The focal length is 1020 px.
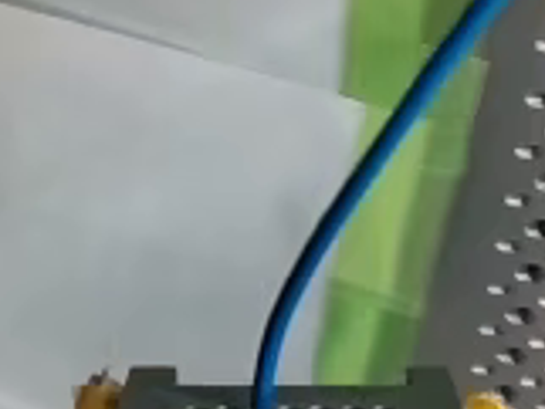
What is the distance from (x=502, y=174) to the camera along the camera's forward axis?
0.383 metres

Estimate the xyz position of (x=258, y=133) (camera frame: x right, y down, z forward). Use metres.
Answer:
(-0.005, -0.028, 0.413)

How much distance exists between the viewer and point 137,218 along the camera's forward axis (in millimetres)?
458

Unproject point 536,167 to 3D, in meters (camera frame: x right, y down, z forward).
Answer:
(0.097, -0.014, 0.377)

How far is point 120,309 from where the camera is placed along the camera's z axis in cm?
48.8

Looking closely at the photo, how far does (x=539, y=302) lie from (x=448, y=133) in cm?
7.9

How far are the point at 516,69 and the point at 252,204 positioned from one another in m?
0.124

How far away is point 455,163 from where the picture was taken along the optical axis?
387 millimetres

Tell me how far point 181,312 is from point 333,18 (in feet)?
0.543

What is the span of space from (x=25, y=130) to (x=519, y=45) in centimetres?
21.9

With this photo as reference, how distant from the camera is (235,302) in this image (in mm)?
458

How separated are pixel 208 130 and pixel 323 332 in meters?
0.102

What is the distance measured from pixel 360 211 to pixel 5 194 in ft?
0.579

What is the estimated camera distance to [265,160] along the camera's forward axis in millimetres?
417

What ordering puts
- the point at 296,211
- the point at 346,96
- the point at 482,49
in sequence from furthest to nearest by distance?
the point at 296,211 > the point at 346,96 > the point at 482,49

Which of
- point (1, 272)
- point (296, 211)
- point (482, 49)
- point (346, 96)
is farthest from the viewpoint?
point (1, 272)

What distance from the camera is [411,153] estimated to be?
39.1cm

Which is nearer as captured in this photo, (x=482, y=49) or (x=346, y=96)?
(x=482, y=49)

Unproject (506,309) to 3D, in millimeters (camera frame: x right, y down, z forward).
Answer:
(94, 42, 407)

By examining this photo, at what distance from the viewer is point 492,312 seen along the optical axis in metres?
0.410

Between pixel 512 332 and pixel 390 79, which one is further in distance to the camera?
pixel 512 332

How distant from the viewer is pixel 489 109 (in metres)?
0.373
